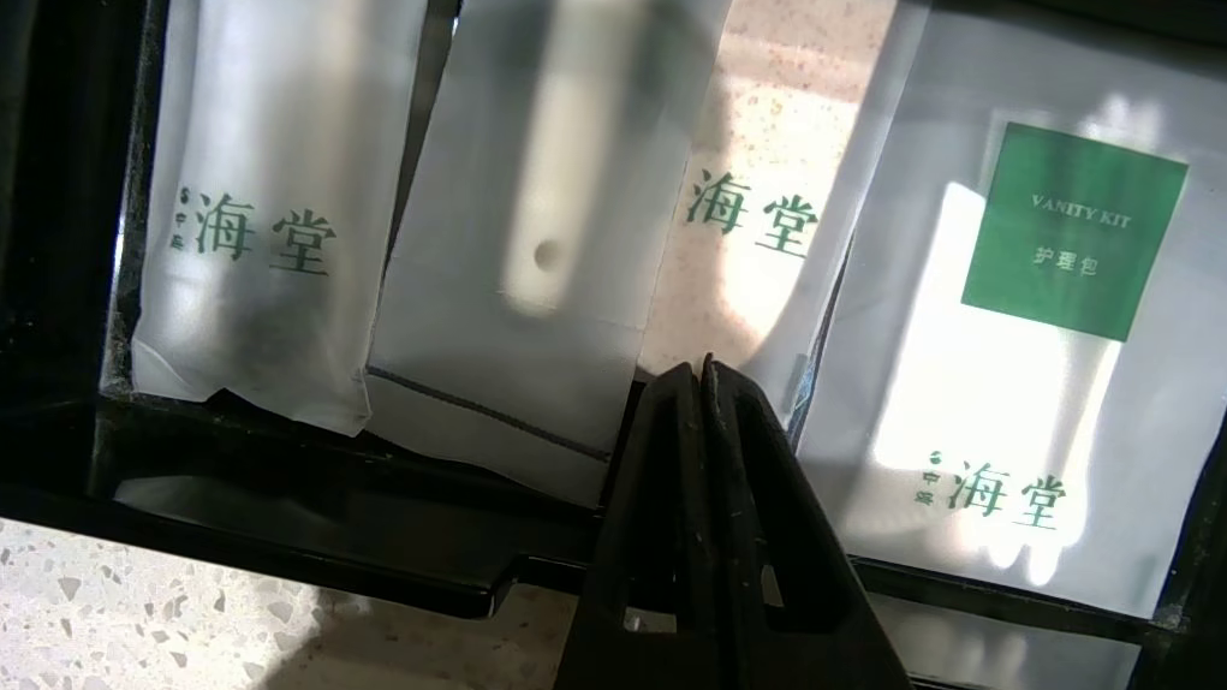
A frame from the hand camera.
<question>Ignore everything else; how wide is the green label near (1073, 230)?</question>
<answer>2.8 cm</answer>
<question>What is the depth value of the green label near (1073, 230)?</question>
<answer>12.0 cm</answer>
